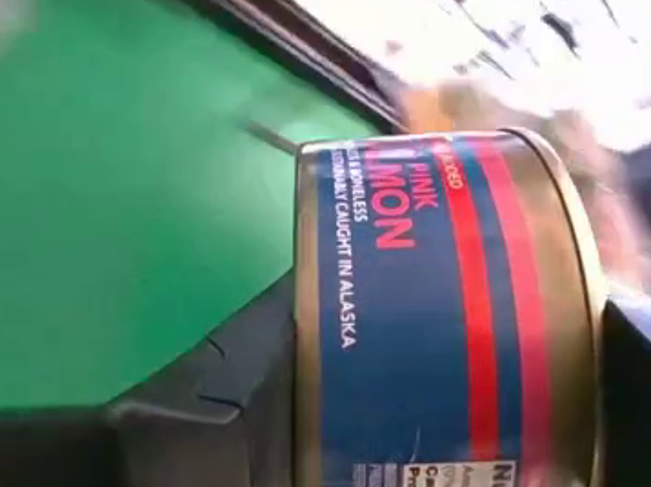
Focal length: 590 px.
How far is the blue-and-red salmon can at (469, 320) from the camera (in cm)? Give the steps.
True span ≈ 4.3 cm
Opposite edges: (295, 320), (602, 320)
Apparent span = 602 - 295 = 307 px
Depth = focal length · true span / apparent span = 590 · 4.3 / 307 = 8.3 cm
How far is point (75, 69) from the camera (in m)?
0.332
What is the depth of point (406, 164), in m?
0.098
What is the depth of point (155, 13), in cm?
40.5
